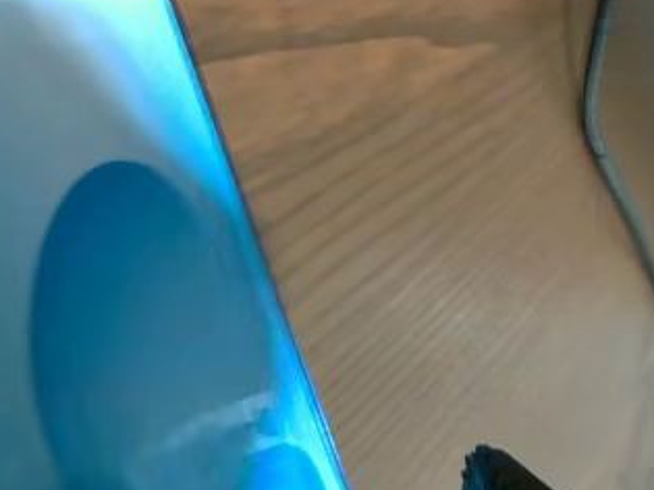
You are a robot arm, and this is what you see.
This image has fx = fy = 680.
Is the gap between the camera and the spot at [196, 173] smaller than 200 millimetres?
yes

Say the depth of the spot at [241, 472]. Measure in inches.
4.2 inches

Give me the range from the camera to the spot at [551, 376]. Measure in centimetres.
23.4 centimetres

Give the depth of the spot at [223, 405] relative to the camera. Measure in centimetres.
10.4 centimetres

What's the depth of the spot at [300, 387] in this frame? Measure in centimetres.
12.3 centimetres

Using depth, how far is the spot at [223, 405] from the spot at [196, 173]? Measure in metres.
0.036 metres

